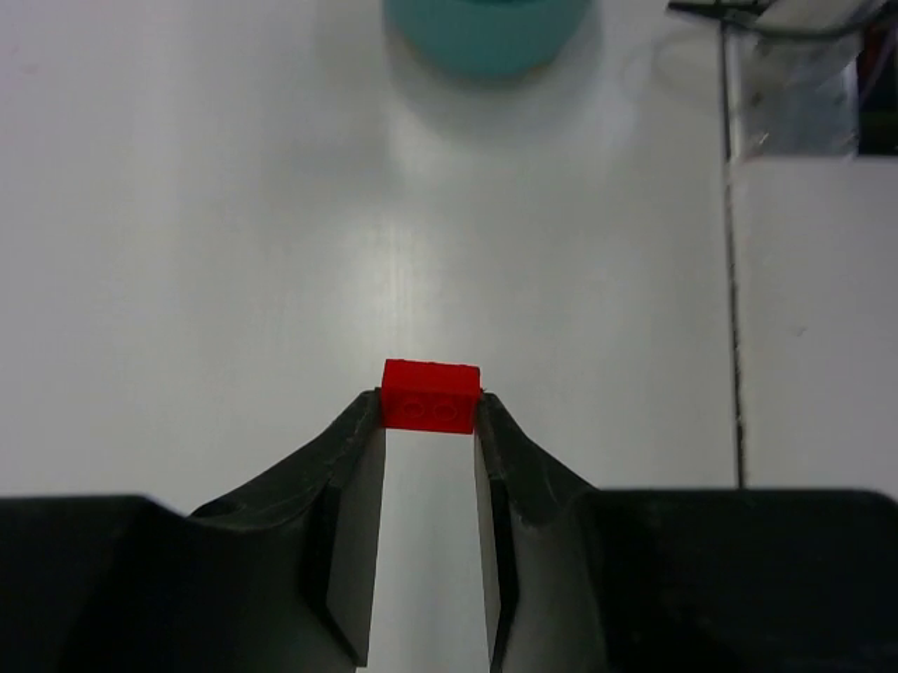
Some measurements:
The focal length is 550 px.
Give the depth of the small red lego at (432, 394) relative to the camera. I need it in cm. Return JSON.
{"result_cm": 13.2}
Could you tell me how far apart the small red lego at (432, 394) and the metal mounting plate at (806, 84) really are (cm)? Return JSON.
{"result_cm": 39.4}
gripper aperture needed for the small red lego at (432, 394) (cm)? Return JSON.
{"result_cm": 2.3}
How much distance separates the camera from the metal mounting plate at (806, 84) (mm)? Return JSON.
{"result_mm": 374}
